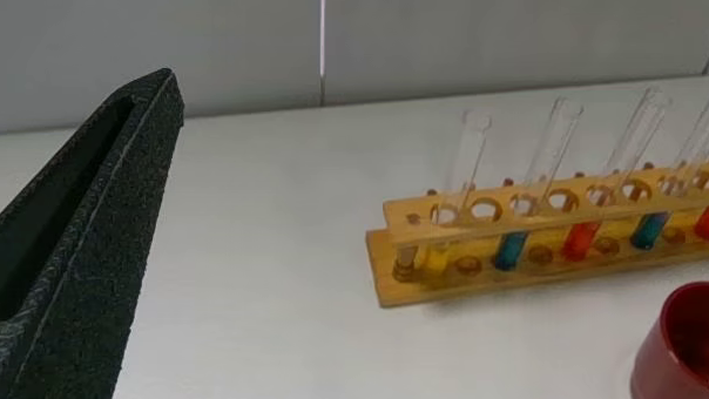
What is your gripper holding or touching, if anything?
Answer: My gripper doesn't appear to be holding or touching anything.
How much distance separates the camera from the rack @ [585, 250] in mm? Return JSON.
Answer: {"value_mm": 586}
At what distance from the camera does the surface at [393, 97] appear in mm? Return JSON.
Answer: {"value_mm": 730}
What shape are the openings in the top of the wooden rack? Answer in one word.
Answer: Round
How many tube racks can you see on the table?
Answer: There is one tube rack on the table.
